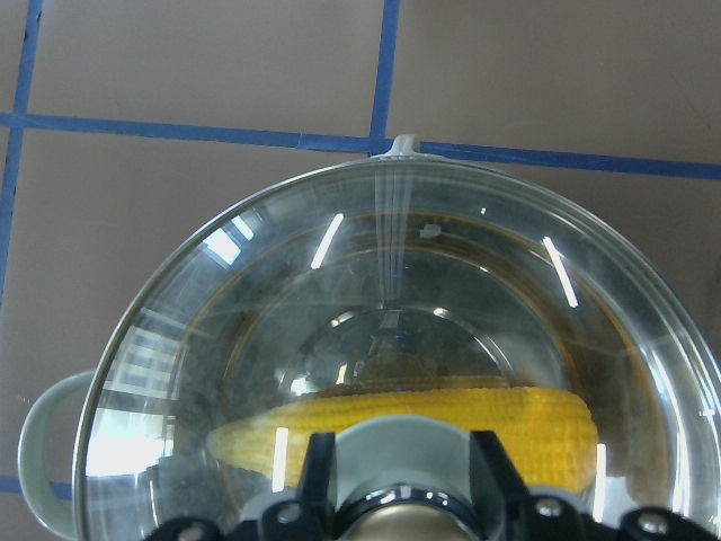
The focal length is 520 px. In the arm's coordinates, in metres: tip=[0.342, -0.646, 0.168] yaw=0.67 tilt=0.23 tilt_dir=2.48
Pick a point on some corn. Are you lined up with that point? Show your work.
Corn: at (544, 427)
Where the gripper would land: (402, 462)
Offset right in the picture ≈ 0.061 m
Offset up in the picture ≈ -0.001 m
Picture right, in the arm's axes = (cos(yaw), sin(yaw)) = (cos(0.67), sin(0.67)) = (0.784, 0.621)
Picture up, in the arm's axes = (-sin(yaw), cos(yaw)) = (-0.621, 0.784)
Move = offset right × picture right + offset up × picture up = 0.061 × (0.784, 0.621) + (-0.001) × (-0.621, 0.784) = (0.048, 0.037) m
New position = tip + move = (0.342, -0.646) + (0.048, 0.037) = (0.390, -0.609) m
Length of the move = √(0.048² + 0.037²) = 0.061 m
Lined up (within 0.02 m)? 0.061 ≥ 0.02, so no
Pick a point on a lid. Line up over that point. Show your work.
Lid: at (403, 282)
Where the gripper would land: (402, 462)
Offset right in the picture ≈ 0.004 m
Offset up in the picture ≈ 0.066 m
Picture right, in the arm's axes = (cos(yaw), sin(yaw)) = (cos(0.67), sin(0.67)) = (0.784, 0.621)
Picture up, in the arm's axes = (-sin(yaw), cos(yaw)) = (-0.621, 0.784)
Move = offset right × picture right + offset up × picture up = 0.004 × (0.784, 0.621) + 0.066 × (-0.621, 0.784) = (-0.038, 0.054) m
New position = tip + move = (0.342, -0.646) + (-0.038, 0.054) = (0.304, -0.592) m
Length of the move = √((-0.038)² + 0.054²) = 0.066 m
Lined up before the move (within 0.02 m)? 0.066 ≥ 0.02, so no
